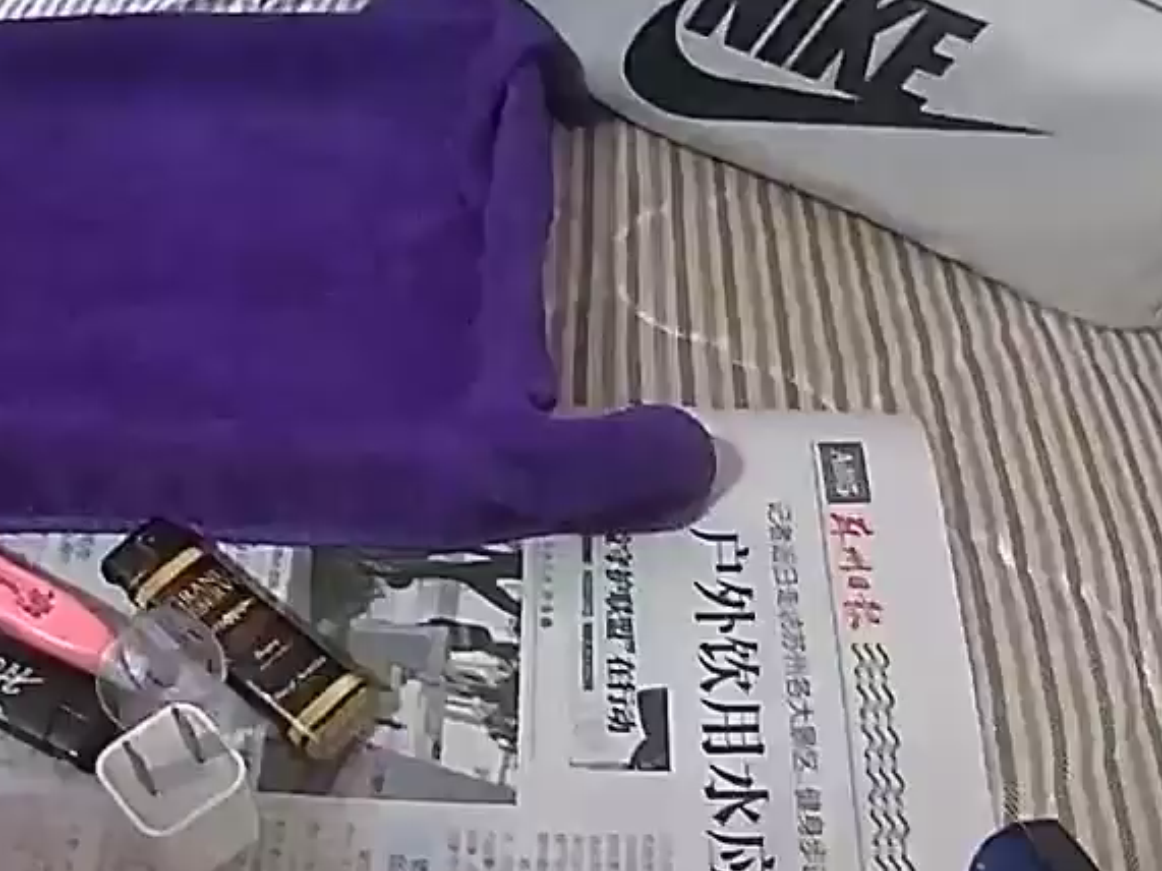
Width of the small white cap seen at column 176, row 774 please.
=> 28 mm
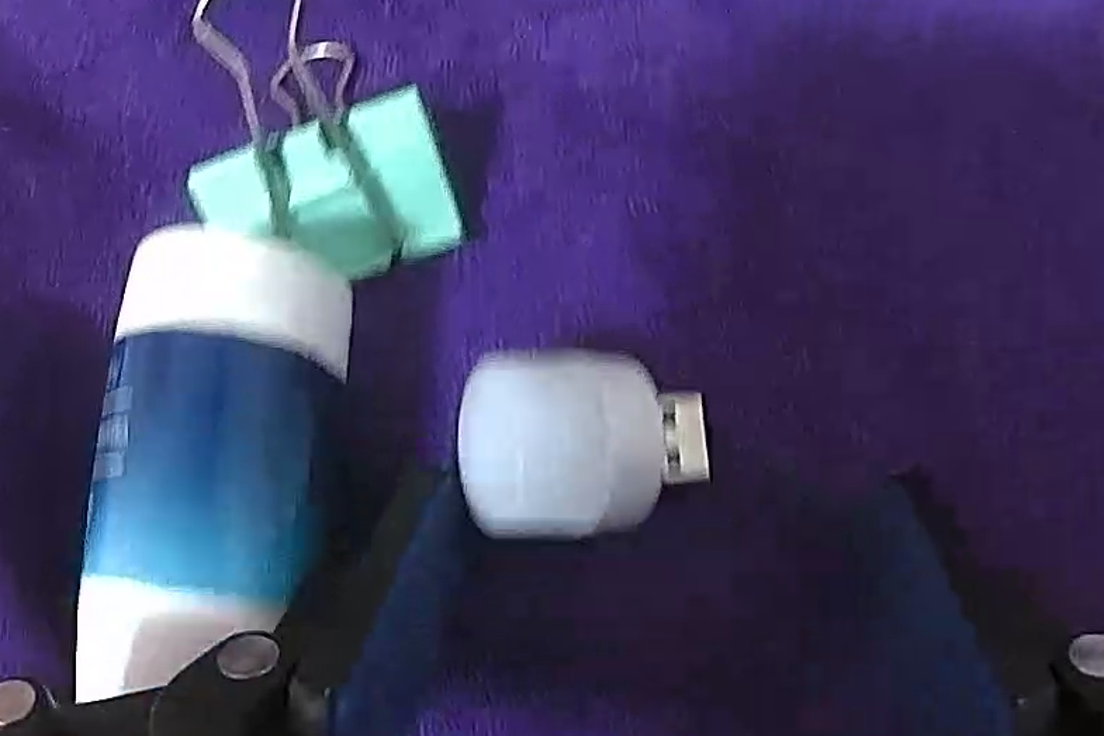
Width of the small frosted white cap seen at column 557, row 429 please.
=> 27 mm
